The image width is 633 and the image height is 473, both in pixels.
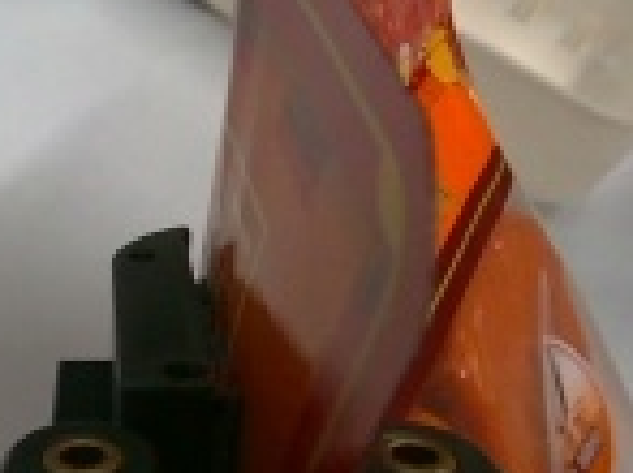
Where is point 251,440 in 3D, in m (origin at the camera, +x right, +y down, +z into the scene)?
(-0.006, 0.017, 0.080)

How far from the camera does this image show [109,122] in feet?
1.025

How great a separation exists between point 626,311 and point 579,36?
0.152 m

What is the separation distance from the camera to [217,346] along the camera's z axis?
0.087 metres

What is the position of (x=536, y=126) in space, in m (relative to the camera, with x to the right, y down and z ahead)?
(0.070, -0.036, 0.337)

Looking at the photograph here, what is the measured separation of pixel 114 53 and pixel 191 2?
0.173ft

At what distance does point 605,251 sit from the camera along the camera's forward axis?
36.6 centimetres

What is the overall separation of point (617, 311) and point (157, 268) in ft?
0.896

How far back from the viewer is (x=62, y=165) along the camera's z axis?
0.291m

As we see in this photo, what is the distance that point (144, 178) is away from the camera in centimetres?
30.1

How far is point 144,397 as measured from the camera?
77mm

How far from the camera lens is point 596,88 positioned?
1.432 ft

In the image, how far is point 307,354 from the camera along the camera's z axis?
0.243 ft

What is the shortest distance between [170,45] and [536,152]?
0.444 ft

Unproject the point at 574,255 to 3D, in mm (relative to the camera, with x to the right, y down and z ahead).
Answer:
(88, 7, 357)

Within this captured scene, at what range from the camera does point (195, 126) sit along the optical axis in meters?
0.326
